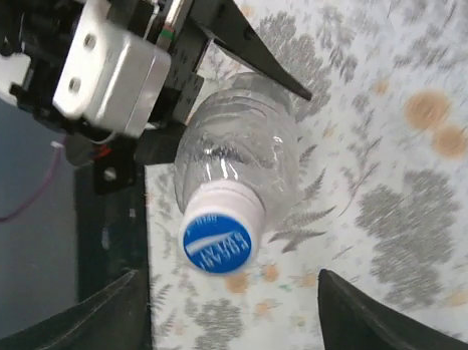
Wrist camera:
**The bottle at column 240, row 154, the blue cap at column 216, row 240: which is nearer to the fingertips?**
the blue cap

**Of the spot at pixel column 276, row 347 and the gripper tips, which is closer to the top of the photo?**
the gripper tips

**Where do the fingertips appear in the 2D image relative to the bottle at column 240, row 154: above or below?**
below

